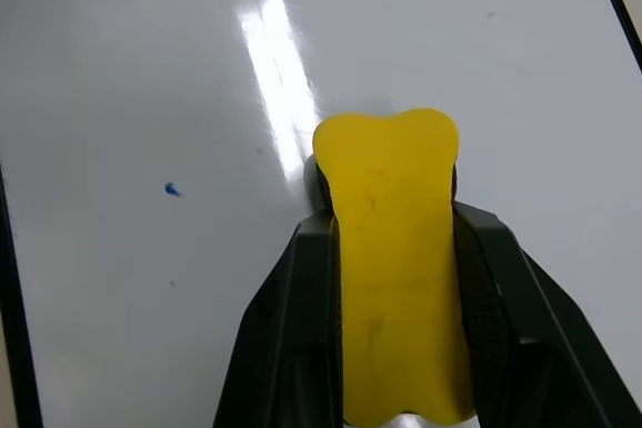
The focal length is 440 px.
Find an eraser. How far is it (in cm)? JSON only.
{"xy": [390, 250], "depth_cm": 8.8}
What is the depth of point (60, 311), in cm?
9.7
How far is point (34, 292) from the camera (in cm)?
9.7
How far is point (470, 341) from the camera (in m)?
0.079
